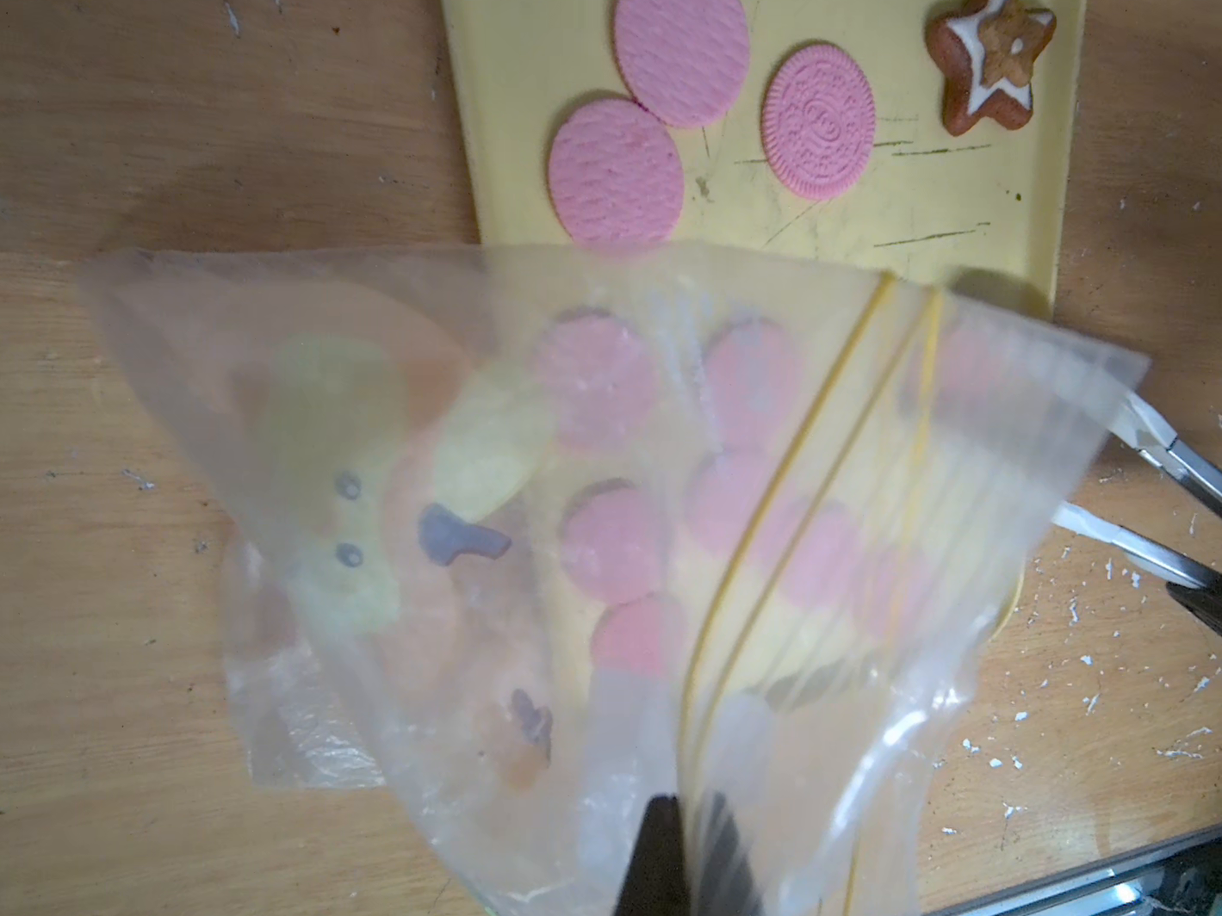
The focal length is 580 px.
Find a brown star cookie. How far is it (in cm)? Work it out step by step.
Position in the image: (987, 43)
Endpoints: (932, 58), (1045, 46)
Apparent size = √((1045 − 932)² + (58 − 46)²) = 114 px
Actual size ≈ 4.3 cm
Depth = focal length × actual size ÷ apparent size = 580 × 4.3 ÷ 114 = 21.9 cm
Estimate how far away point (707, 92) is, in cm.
19.0
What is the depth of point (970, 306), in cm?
24.8
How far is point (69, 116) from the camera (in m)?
0.144
